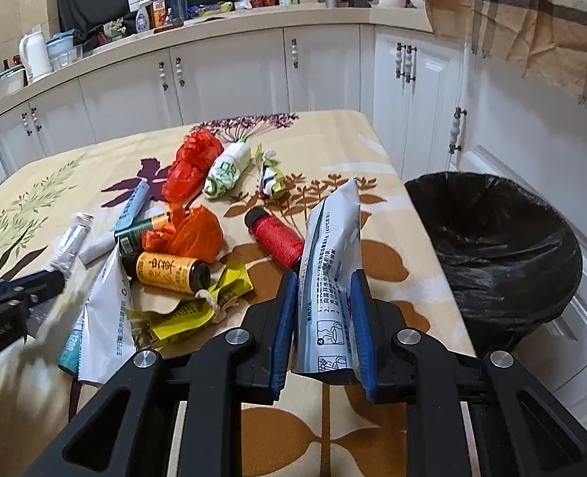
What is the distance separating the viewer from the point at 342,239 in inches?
4.72

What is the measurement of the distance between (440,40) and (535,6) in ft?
1.288

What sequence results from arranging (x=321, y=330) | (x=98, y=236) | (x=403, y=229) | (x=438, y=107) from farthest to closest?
(x=438, y=107), (x=98, y=236), (x=403, y=229), (x=321, y=330)

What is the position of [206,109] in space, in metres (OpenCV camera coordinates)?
(-0.353, -0.495, 1.091)

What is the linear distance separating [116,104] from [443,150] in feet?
3.971

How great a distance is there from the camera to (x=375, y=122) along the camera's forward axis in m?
1.178

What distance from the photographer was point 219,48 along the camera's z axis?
36.83 inches

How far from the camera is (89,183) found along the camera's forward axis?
348mm

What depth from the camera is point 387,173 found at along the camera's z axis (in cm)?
28.2

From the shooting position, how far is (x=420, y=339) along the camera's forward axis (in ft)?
0.244

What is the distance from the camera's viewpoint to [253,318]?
0.309 feet

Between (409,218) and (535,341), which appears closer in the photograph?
(409,218)

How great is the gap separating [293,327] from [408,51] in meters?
0.878

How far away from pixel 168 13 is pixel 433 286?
70.12 inches

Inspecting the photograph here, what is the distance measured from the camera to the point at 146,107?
3.413ft

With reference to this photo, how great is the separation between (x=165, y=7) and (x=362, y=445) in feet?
6.082

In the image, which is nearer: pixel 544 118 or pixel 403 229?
pixel 403 229

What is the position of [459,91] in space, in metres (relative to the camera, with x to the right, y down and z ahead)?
(0.378, -0.332, 0.563)

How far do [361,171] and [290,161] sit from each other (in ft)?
0.260

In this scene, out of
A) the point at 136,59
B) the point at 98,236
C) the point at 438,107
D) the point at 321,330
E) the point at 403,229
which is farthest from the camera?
the point at 136,59

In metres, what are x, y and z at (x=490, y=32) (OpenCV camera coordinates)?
(0.326, -0.341, 0.342)

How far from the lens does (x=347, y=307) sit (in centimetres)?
10.4

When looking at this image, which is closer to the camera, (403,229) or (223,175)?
(403,229)
